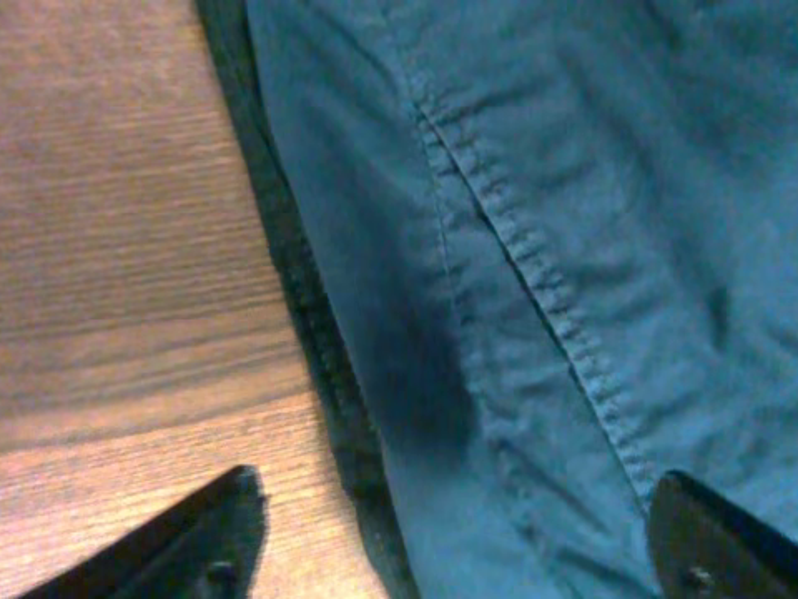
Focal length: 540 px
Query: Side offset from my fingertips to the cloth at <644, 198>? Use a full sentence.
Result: The left-right offset of the cloth at <644, 198> with respect to the end effector is 5.6 centimetres to the right.
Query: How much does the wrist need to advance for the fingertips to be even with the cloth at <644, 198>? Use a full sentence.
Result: Looking down the gripper's axis, the fingertips are behind the cloth at <644, 198> by 8.8 centimetres.
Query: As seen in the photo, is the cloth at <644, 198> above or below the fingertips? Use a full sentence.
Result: In the photo, the cloth at <644, 198> is above the fingertips.
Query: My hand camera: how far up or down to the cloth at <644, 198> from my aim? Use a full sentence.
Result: Seen from the wrist camera, the cloth at <644, 198> sits off the gripper axis vertically, at 3.1 centimetres up.
